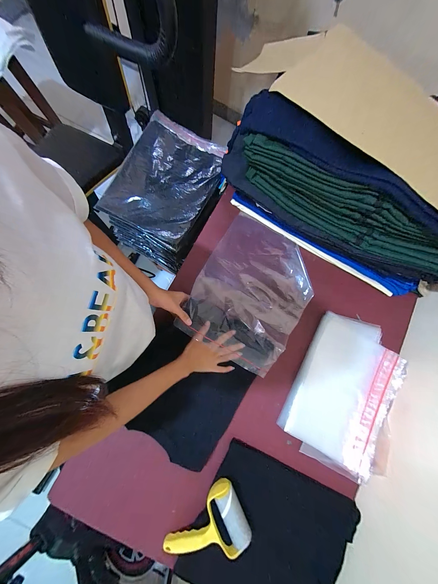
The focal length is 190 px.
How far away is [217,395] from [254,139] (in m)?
0.553

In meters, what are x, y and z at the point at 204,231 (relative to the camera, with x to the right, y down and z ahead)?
(-0.041, -0.170, 0.528)

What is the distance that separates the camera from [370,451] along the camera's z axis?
0.452 meters

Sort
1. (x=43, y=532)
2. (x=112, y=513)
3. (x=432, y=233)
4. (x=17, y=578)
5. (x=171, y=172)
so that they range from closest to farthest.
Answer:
1. (x=432, y=233)
2. (x=112, y=513)
3. (x=171, y=172)
4. (x=17, y=578)
5. (x=43, y=532)

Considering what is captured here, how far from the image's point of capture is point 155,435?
434mm

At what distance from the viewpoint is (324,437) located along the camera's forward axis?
45.6 cm

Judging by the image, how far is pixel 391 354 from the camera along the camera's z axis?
1.631 feet

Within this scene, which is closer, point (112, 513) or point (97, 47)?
point (112, 513)

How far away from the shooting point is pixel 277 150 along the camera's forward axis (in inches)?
13.77

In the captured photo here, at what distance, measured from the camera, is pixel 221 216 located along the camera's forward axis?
54.2cm

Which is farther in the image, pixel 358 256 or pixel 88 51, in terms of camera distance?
pixel 88 51

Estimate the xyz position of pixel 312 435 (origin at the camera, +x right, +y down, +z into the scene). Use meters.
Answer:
(0.224, 0.345, 0.454)

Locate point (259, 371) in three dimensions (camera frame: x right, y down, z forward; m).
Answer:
(0.099, 0.195, 0.462)

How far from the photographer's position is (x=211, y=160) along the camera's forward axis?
0.619 meters

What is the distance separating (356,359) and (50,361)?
615 mm

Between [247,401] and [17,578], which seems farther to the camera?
[17,578]

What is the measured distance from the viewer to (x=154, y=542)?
1.319 feet

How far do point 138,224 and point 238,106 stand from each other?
1.455 metres

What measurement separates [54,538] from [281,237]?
152.0 cm

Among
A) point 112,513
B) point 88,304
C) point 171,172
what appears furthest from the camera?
point 171,172

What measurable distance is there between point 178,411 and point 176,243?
44.7cm

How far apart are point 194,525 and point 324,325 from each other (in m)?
0.540

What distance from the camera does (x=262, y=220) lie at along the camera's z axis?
54.6cm
